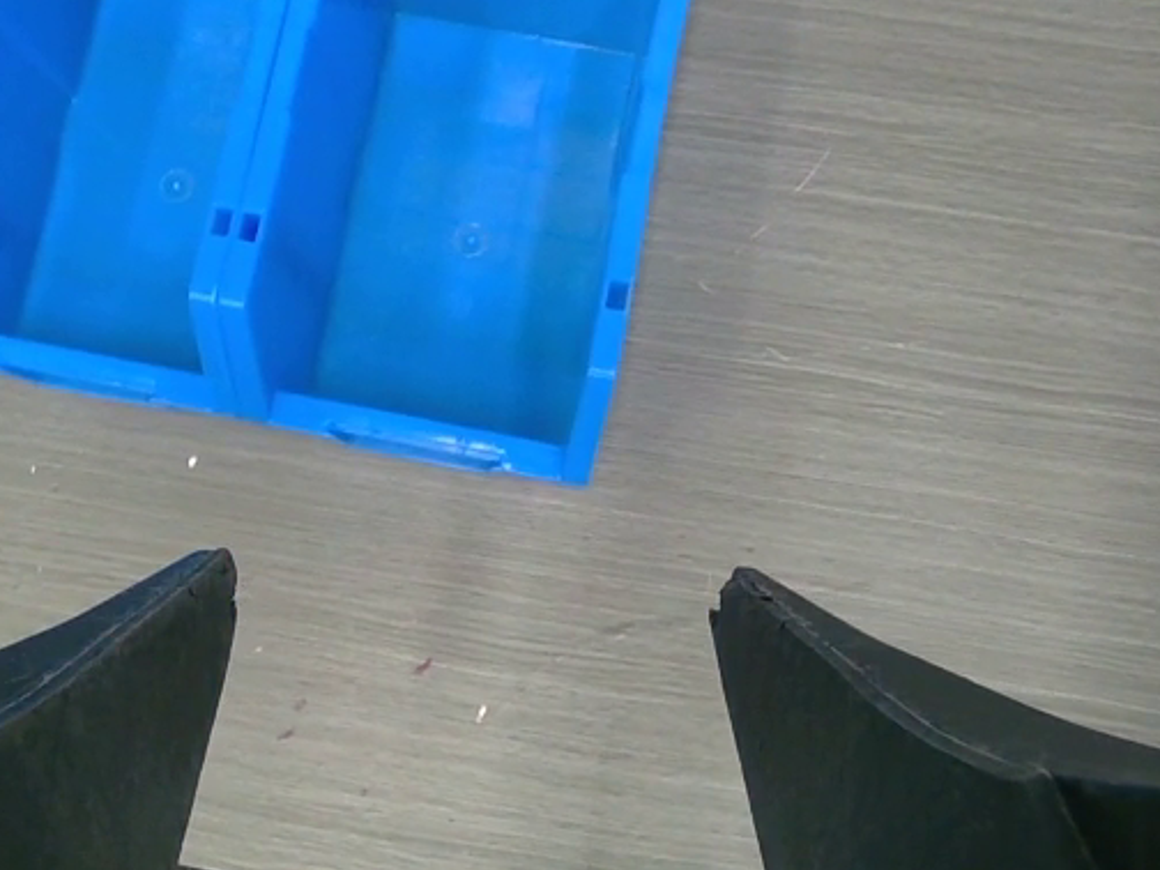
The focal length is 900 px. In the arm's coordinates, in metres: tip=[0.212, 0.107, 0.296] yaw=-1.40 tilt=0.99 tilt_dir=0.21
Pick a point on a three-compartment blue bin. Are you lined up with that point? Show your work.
Three-compartment blue bin: at (307, 173)
Spot straight below the gripper: (514, 575)
Error right in the picture: about -0.085 m
Error up in the picture: about 0.164 m
Picture right, in the arm's axes = (cos(yaw), sin(yaw)) = (cos(-1.40), sin(-1.40)) = (0.170, -0.985)
Picture up, in the arm's axes = (-sin(yaw), cos(yaw)) = (0.985, 0.170)
Move = error right * picture right + error up * picture up = -0.085 * (0.170, -0.985) + 0.164 * (0.985, 0.170) = (0.147, 0.112) m
Target = tip + move = (0.212, 0.107) + (0.147, 0.112) = (0.359, 0.219) m
Distance to move = sqrt(0.147^2 + 0.112^2) = 0.185 m
Lined up (within 0.02 m)? 0.185 >= 0.02, so no
